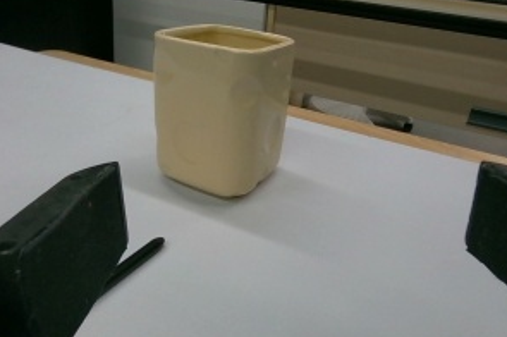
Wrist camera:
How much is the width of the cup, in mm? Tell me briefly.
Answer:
Something like 95 mm.
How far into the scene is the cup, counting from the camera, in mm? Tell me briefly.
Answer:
222 mm or so.
